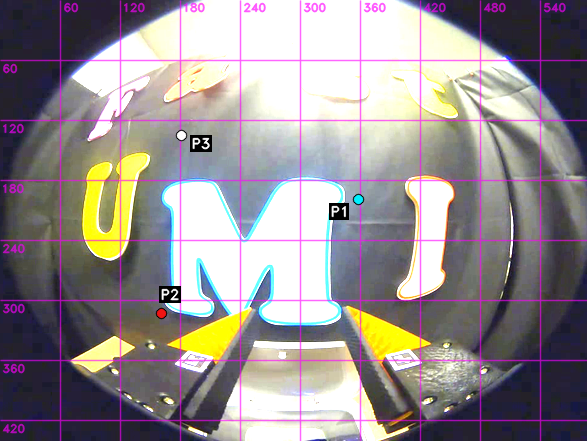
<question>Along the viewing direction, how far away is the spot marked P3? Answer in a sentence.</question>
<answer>The distance from the camera to the spot marked P3 is 13.9 inches.</answer>
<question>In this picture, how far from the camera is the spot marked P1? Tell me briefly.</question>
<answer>The spot marked P1 sits 13.1 inches from the camera.</answer>
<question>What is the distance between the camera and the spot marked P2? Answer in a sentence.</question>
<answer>The spot marked P2 lies at roughly 13.0 inches from the camera.</answer>
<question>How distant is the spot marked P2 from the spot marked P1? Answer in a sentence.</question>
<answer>The distance of the spot marked P1 from the spot marked P2 is about 20.3 inches.</answer>
